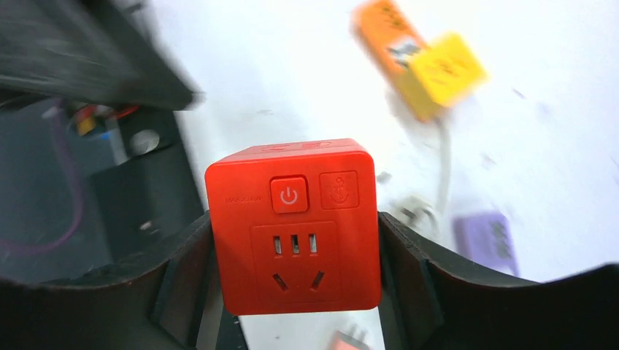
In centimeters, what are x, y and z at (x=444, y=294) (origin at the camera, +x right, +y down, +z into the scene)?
(2.8, 2.5, 6.5)

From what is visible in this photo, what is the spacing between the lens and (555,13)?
40.3 cm

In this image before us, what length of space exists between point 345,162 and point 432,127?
33.1 cm

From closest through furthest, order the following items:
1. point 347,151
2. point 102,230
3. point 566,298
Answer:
point 566,298, point 347,151, point 102,230

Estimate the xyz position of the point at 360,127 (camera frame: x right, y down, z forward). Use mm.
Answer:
(67, -60, 402)

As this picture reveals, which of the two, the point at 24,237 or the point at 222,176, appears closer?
the point at 222,176

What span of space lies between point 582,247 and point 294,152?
430 mm

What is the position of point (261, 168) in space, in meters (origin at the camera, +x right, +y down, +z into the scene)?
(-0.015, -0.002, 0.106)

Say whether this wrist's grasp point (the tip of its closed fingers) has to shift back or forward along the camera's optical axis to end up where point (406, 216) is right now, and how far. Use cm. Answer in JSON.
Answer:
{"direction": "forward", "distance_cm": 22.1}

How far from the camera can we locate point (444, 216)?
1.259ft

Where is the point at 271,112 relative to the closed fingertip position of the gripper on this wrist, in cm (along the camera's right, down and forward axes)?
(-4.3, -9.8, 26.1)

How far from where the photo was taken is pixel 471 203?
0.385 meters

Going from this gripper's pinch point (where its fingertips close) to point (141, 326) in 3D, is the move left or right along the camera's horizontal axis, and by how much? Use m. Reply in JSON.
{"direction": "left", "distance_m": 0.032}

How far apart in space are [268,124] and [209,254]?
1.031 feet

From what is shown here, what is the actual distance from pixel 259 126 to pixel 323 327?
260 mm

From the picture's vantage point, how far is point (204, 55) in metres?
0.424

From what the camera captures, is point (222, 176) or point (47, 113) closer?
point (222, 176)

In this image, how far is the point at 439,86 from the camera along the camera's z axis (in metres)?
0.310

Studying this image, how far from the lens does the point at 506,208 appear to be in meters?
0.382

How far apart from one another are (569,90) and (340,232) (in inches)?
17.53

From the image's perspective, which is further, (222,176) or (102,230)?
(102,230)

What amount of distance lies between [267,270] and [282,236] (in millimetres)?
13

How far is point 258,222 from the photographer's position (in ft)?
0.358

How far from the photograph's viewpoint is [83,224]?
408mm

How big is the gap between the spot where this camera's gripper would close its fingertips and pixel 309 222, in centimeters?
4.2

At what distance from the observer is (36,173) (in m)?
0.420

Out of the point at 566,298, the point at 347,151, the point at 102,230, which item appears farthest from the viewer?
the point at 102,230
